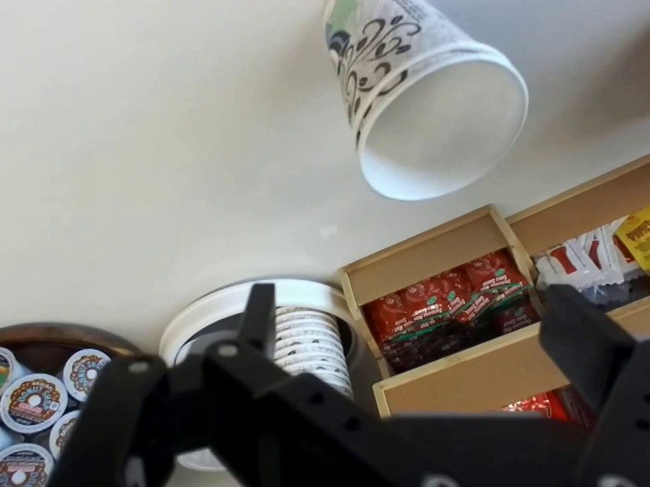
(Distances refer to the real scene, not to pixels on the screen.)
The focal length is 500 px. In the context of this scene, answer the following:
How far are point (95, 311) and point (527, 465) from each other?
18.71 inches

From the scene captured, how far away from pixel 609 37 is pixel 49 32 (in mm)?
384

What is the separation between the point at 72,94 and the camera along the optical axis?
1.052 ft

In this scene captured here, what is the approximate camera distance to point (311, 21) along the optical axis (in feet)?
1.045

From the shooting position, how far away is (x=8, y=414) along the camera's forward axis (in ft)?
1.351

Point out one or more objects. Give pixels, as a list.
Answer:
- cups (391, 67)

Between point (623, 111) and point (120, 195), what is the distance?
0.426 metres

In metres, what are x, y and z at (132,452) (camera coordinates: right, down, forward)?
(-0.032, 0.035, 0.083)

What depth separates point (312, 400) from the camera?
0.090m

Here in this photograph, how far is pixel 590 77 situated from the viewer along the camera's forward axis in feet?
1.306

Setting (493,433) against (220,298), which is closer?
(493,433)

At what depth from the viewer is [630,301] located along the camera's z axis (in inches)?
17.58

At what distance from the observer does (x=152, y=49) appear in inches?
12.23

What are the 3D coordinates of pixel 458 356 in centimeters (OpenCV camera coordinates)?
(10.8, 9.2, 40.8)

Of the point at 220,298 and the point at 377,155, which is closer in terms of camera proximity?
the point at 377,155

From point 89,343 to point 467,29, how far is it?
43.4 cm

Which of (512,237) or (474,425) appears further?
(512,237)

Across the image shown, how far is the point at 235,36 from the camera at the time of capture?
1.036 ft
